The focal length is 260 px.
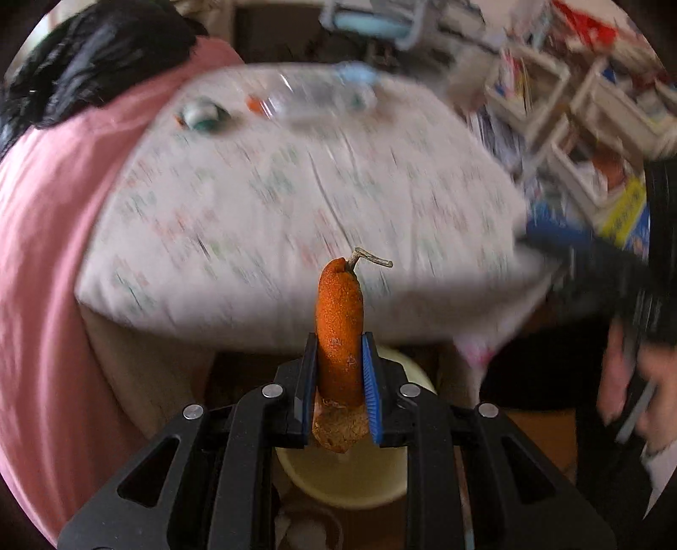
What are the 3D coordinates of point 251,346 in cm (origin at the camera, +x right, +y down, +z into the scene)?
(-7.5, 6.2, 21.4)

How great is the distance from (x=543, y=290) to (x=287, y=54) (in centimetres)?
164.2

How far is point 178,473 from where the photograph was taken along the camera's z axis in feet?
0.130

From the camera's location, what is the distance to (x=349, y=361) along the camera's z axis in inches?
4.22

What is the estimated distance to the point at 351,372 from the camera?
105mm

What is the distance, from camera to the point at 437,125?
0.341 metres

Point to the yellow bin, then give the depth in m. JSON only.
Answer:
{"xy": [339, 482], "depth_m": 0.271}

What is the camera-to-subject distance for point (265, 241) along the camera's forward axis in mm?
177

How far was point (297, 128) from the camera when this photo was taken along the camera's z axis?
0.880 ft

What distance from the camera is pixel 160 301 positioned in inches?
6.04

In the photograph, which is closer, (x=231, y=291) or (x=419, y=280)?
(x=231, y=291)

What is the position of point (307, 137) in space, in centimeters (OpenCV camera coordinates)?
(-3.2, -15.4, 26.0)

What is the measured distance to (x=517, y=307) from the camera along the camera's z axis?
0.284 metres

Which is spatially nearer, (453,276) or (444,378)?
(453,276)

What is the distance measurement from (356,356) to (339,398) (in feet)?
0.066

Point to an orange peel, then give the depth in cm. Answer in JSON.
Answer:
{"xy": [339, 334], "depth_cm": 11.3}

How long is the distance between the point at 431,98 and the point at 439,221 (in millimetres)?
378

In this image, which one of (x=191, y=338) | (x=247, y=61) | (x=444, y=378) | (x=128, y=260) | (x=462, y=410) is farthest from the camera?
(x=247, y=61)

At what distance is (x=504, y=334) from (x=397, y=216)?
271 mm
